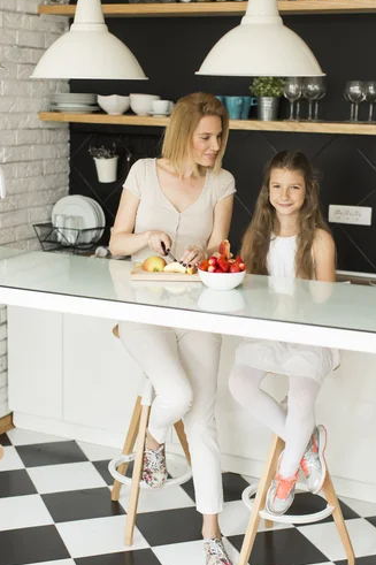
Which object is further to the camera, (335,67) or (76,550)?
(335,67)

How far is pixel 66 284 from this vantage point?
2.67 meters

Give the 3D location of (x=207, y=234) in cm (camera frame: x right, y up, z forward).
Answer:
(7, 18, 343)

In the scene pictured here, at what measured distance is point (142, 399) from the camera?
318 cm

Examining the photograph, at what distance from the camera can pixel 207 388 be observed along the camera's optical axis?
120 inches

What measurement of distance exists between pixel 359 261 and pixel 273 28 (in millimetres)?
1812

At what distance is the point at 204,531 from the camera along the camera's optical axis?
3033mm

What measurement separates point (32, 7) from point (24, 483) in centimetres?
214

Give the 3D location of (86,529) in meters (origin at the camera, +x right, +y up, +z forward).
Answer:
(-0.35, -0.86, 3.27)

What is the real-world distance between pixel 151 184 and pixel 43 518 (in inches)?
49.4

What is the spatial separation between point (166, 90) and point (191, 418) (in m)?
1.95

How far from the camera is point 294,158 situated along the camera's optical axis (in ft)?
10.7

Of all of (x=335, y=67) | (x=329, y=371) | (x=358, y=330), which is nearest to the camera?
(x=358, y=330)

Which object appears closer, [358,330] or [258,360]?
[358,330]

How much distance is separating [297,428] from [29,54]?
2.27 metres

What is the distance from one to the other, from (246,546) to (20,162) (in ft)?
6.96

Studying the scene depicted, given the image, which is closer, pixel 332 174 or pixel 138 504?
pixel 138 504

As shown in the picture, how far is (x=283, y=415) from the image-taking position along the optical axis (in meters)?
3.01

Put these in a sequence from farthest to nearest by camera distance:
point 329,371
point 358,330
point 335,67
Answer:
point 335,67, point 329,371, point 358,330

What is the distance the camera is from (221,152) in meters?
3.36

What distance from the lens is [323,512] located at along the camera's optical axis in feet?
9.66

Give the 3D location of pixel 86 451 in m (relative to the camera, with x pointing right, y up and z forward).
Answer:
(-0.43, -0.72, 3.97)

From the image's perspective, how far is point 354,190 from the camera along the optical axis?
4.15 meters
